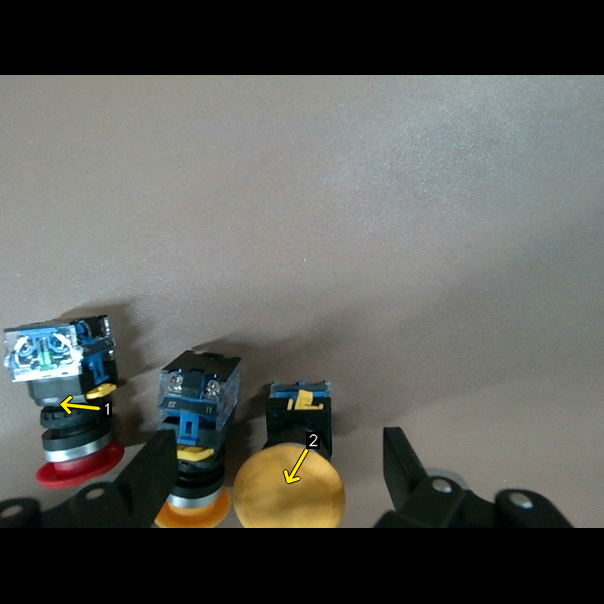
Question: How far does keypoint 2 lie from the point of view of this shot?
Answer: about 12.1 cm

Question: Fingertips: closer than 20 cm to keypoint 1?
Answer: yep

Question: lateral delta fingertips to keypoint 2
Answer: 0.5 cm to the right

